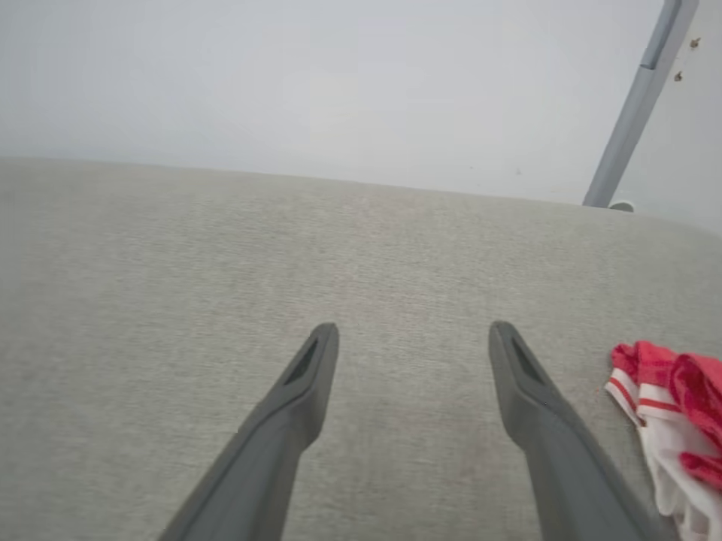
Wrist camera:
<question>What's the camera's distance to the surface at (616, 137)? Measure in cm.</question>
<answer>45.6cm</answer>
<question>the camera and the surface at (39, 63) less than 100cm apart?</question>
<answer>Yes</answer>
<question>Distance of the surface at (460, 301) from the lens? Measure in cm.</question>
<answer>23.2cm</answer>
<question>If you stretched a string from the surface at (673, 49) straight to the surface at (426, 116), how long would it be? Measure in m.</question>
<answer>0.308m</answer>
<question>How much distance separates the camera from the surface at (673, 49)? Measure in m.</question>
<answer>0.392m</answer>
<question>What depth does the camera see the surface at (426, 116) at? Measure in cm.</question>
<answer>47.8cm</answer>
